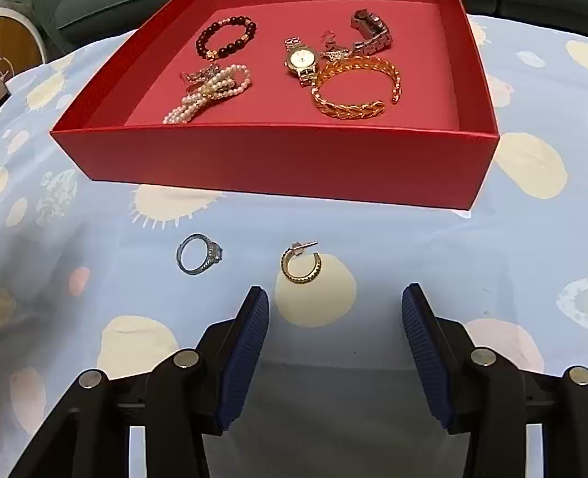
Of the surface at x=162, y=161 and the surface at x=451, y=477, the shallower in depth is the surface at x=451, y=477.
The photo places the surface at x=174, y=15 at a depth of 24.8cm.
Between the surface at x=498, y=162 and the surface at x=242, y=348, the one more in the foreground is the surface at x=242, y=348.
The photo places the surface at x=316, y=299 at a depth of 14.2cm.
